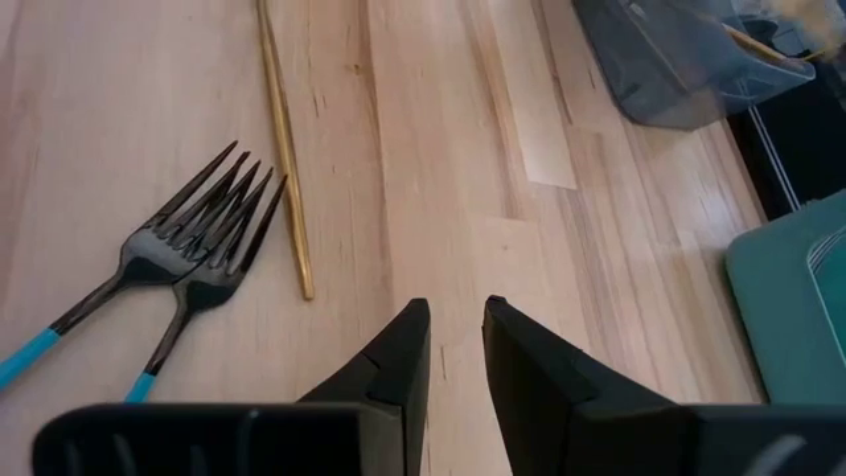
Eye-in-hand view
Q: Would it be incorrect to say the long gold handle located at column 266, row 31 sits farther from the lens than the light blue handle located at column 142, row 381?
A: no
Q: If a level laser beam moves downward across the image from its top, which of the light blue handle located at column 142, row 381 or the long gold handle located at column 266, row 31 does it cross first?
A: the long gold handle
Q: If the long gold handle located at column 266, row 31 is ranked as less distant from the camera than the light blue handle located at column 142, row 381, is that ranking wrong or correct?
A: wrong
